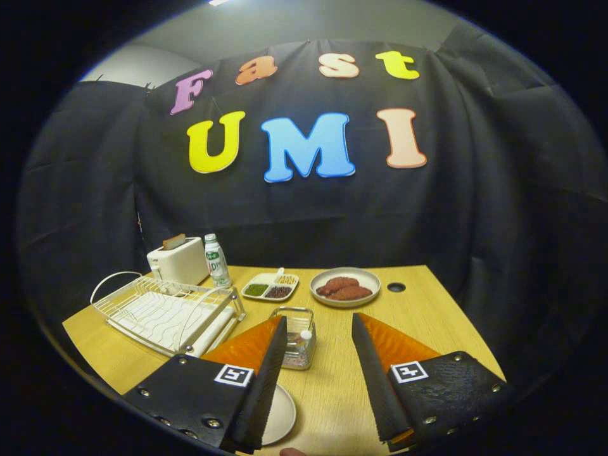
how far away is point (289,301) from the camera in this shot Approximately 53.1 cm.
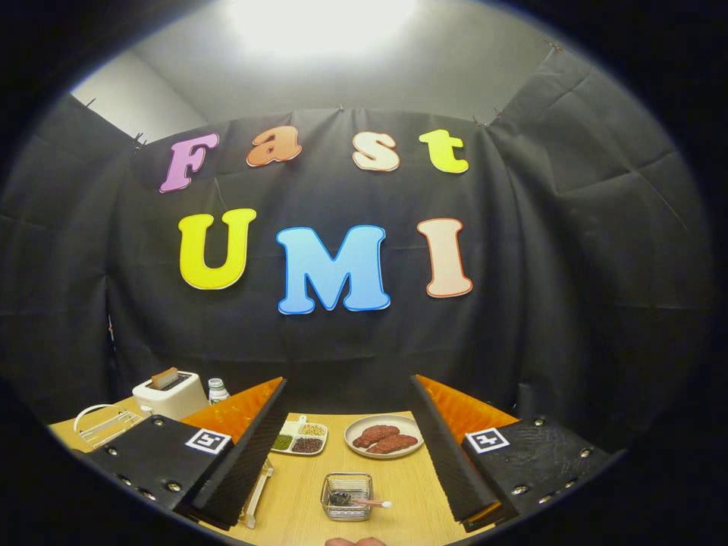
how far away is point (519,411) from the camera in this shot Approximately 62.7 cm.
